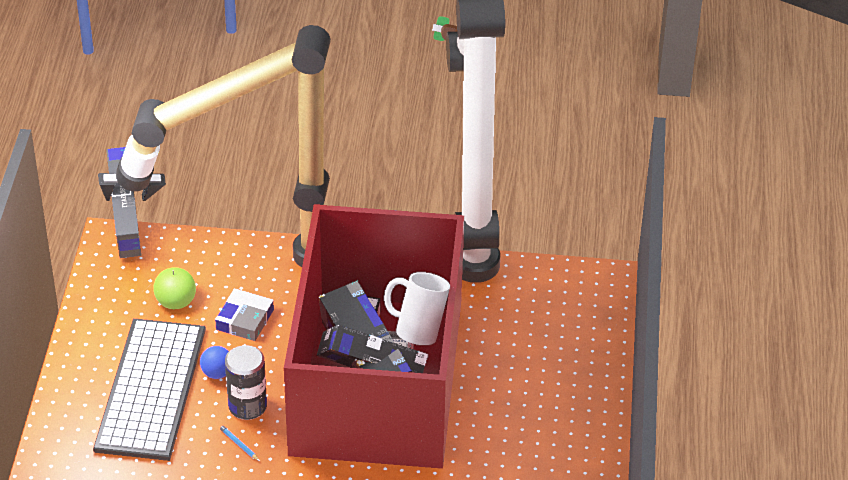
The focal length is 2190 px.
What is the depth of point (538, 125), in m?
5.54
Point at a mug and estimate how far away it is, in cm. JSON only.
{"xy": [419, 307], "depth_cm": 360.3}
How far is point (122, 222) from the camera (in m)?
3.88
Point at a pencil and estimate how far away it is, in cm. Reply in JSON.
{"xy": [238, 442], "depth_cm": 365.4}
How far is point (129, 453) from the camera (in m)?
3.63
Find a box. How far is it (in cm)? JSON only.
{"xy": [124, 211], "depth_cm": 389.0}
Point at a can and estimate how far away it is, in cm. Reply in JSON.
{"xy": [246, 382], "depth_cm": 363.0}
